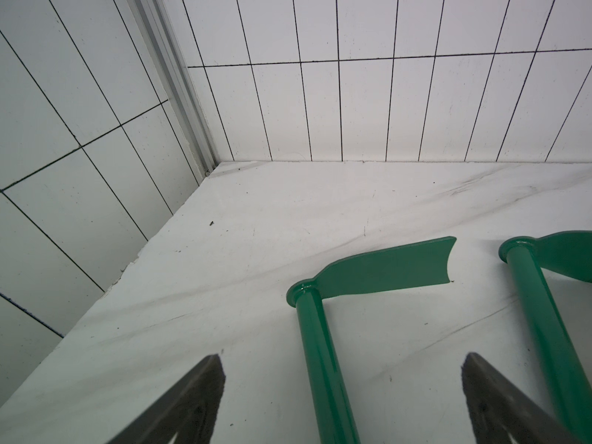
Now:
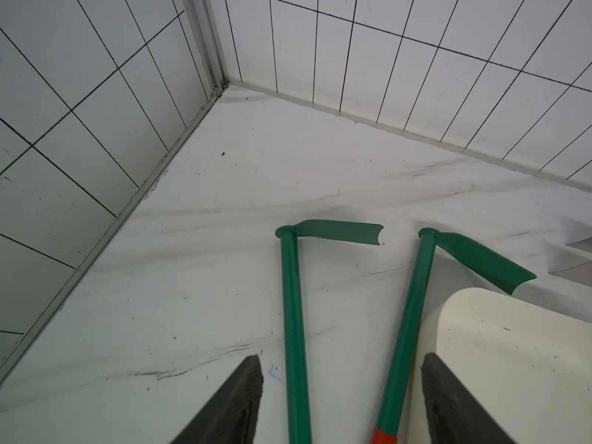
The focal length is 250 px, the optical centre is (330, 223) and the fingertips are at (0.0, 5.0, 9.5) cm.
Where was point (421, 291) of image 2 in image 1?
[557, 333]
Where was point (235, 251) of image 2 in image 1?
[228, 344]
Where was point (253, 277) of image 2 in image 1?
[260, 384]
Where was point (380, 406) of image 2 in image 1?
out of view
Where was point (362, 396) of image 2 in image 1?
out of view
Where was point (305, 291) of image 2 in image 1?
[353, 386]
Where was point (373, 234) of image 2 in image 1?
[441, 258]
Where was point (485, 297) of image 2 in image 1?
out of view
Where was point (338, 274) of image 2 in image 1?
[401, 346]
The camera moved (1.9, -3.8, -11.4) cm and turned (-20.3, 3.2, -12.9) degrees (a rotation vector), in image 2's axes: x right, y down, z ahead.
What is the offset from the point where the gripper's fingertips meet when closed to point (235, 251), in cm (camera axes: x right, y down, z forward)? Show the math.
In image 1: (228, 344)
Lens distortion: small
Without the rotation = (228, 344) rotated by (20.3, -3.2, 12.9) degrees = (207, 225)
Parallax in x = 207 - 235 = -28 px
Pixels from centre = 207 - 330 = -123 px
Depth = (focal length × move right - pixels from centre × move ahead) / parallax = (250 × 1.9 - (-123) × (-11.4)) / (-28) = (475 - 1402.2) / (-28) = -927.2 / (-28) = 33.1 cm
Right of the camera ≈ -12.6 cm
Down from the camera ≈ 3.5 cm
Offset = (right, down, depth) - fingertips = (-12.6, 3.5, 33.1) - (0.0, 5.0, 9.5) = (-12.6, -1.5, 23.6) cm
Between the fingers? no
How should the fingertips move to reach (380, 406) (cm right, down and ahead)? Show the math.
In image 1: out of view, so can't triangulate
Depth ≈ 25.6 cm
Right of the camera ≈ 5.1 cm
Down from the camera ≈ 17.7 cm
Offset = (right, down, depth) - fingertips = (5.1, 17.7, 25.6) - (0.0, 5.0, 9.5) = (5.1, 12.7, 16.1) cm
Between the fingers? no
